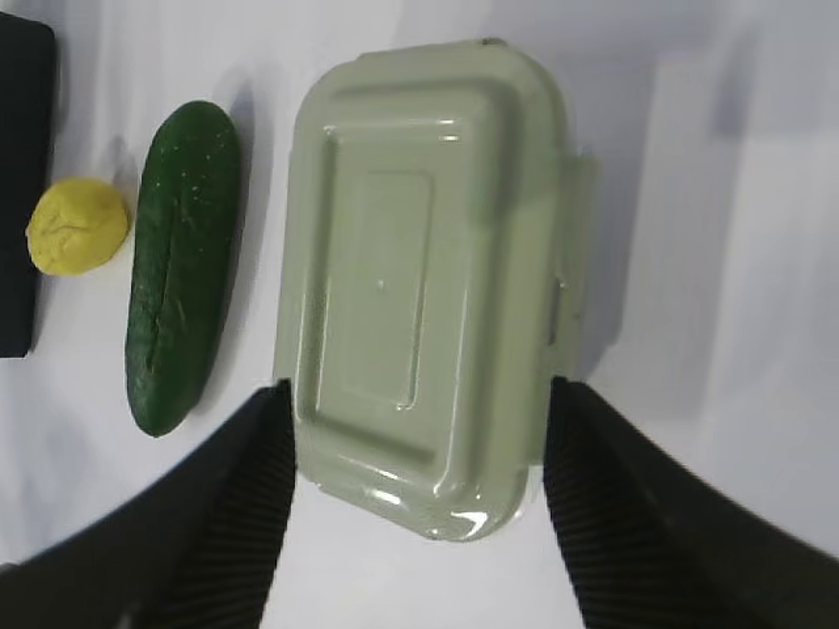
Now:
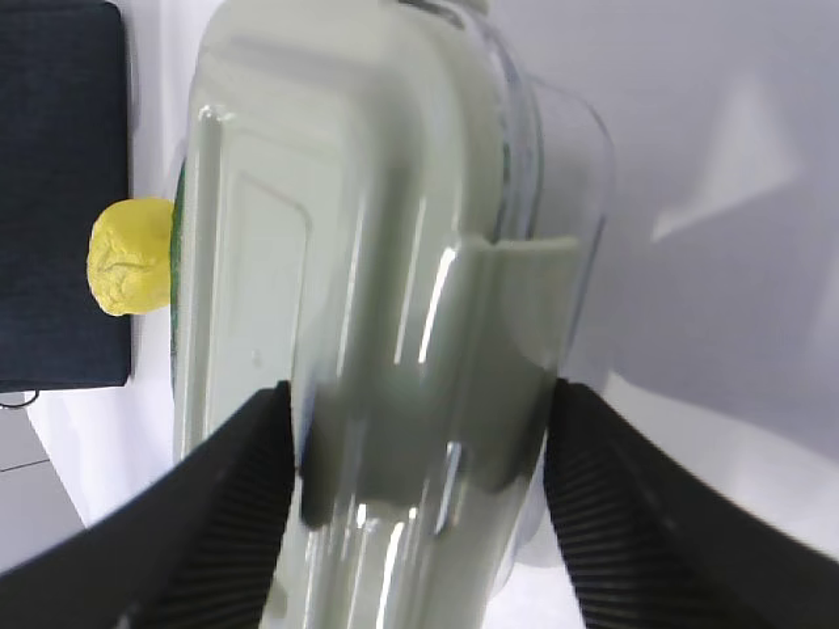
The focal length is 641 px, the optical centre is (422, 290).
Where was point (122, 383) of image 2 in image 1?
[22, 355]
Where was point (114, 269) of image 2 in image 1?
[60, 231]
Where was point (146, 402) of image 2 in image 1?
[48, 370]
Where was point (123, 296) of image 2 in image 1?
[63, 255]
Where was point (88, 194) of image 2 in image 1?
[14, 180]
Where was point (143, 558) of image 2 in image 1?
on the gripper
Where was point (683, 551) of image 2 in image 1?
on the gripper
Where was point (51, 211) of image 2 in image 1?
out of view
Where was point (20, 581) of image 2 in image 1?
on the gripper
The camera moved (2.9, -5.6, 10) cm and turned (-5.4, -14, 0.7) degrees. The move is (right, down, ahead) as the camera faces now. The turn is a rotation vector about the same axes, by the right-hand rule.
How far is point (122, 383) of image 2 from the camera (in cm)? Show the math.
In image 1: (22, 355)
Lens distortion: small
With the camera's turn undone = (22, 355) rotated by (5.4, 14, -0.7) degrees = (216, 294)
Parallax in x = 216 - 122 = 94 px
Pixels from centre = 216 - 422 = -206 px
Depth = (focal length * move right - pixels from centre * move ahead) / parallax = (641 * 2.9 - (-206) * 10) / 94 = (1858.9 - (-2060)) / 94 = 3918.9 / 94 = 41.7 cm
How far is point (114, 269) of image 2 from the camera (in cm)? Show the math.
In image 1: (60, 231)
Lens distortion: small
With the camera's turn undone = (60, 231) rotated by (5.4, 14, -0.7) degrees = (241, 181)
Parallax in x = 241 - 114 = 127 px
Pixels from centre = 241 - 422 = -181 px
Depth = (focal length * move right - pixels from centre * move ahead) / parallax = (641 * 2.9 - (-181) * 10) / 127 = (1858.9 - (-1810)) / 127 = 3668.9 / 127 = 28.9 cm
